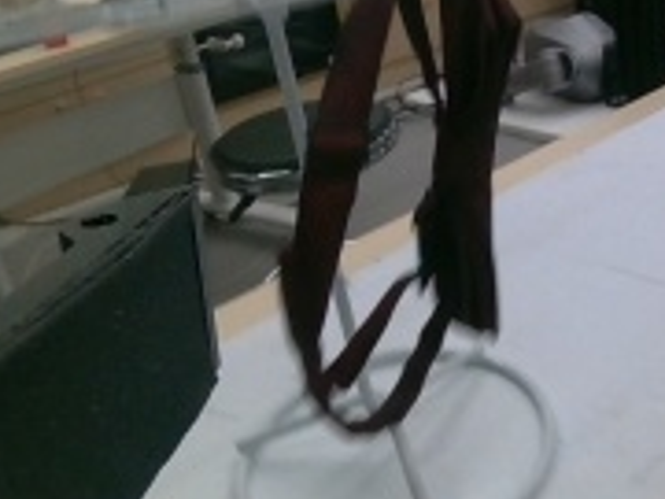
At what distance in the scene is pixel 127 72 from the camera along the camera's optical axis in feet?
6.892

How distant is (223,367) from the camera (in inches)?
17.84

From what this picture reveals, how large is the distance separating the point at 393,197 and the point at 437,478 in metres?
1.884

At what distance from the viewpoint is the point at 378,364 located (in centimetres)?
41.7

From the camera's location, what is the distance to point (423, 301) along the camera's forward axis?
46.6cm

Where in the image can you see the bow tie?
(445,160)

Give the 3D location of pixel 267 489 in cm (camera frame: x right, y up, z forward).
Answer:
(-2.4, -10.0, 36.2)

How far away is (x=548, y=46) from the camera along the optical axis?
2390 mm

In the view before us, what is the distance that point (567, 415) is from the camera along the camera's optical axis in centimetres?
35.2

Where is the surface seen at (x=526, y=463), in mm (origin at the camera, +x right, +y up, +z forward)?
(81, -89, 333)

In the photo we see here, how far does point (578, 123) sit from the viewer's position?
2281 mm

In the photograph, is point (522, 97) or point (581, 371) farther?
point (522, 97)

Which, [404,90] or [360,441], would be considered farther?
[404,90]

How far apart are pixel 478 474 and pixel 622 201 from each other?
258 mm

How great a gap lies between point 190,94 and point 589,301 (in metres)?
1.725

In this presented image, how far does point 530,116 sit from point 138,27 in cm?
132.6

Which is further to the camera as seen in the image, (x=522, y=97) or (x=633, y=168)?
(x=522, y=97)

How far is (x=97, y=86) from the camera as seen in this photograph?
85.43 inches
